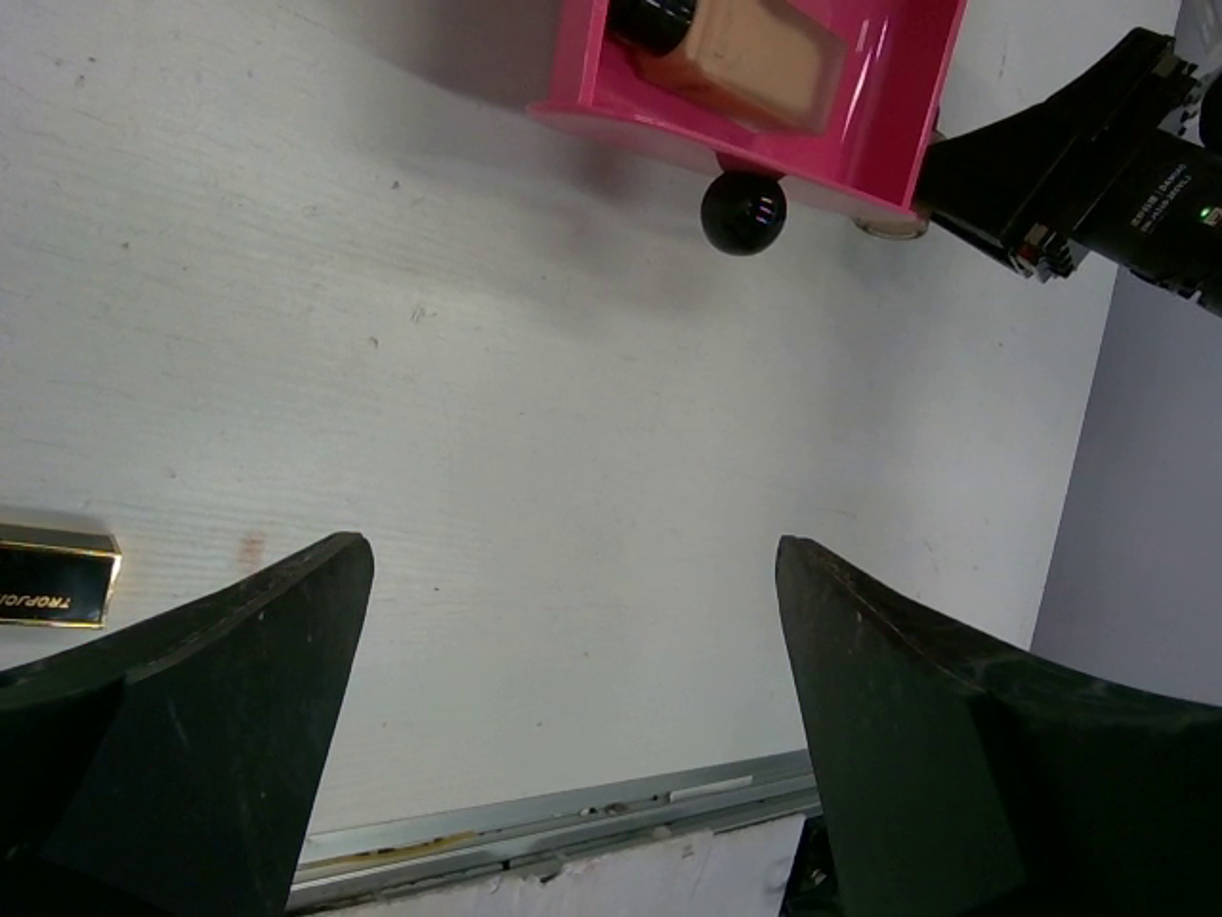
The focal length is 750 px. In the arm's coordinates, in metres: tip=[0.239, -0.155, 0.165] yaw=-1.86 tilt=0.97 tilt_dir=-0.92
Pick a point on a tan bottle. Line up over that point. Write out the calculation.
Tan bottle: at (757, 62)
Spot straight below the gripper: (310, 462)
Error right in the picture ≈ 0.112 m
Error up in the picture ≈ 0.129 m
Picture right, in the arm's axes = (cos(yaw), sin(yaw)) = (cos(-1.86), sin(-1.86)) = (-0.285, -0.958)
Picture up, in the arm's axes = (-sin(yaw), cos(yaw)) = (0.958, -0.285)
Move = error right × picture right + error up × picture up = 0.112 × (-0.285, -0.958) + 0.129 × (0.958, -0.285) = (0.092, -0.144) m
Goal = tip + move = (0.239, -0.155) + (0.092, -0.144) = (0.331, -0.299) m
Distance to move = √(0.092² + (-0.144)²) = 0.171 m
Lined up already (within 0.02 m)? 0.171 ≥ 0.02, so no
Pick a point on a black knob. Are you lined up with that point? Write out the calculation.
Black knob: at (745, 209)
Spot straight below the gripper: (310, 462)
Error right in the picture ≈ 0.123 m
Error up in the picture ≈ 0.087 m
Picture right, in the arm's axes = (cos(yaw), sin(yaw)) = (cos(-1.86), sin(-1.86)) = (-0.285, -0.958)
Picture up, in the arm's axes = (-sin(yaw), cos(yaw)) = (0.958, -0.285)
Move = error right × picture right + error up × picture up = 0.123 × (-0.285, -0.958) + 0.087 × (0.958, -0.285) = (0.048, -0.143) m
Goal = tip + move = (0.239, -0.155) + (0.048, -0.143) = (0.287, -0.298) m
Distance to move = √(0.048² + (-0.143)²) = 0.151 m
Lined up (within 0.02 m)? 0.151 ≥ 0.02, so no
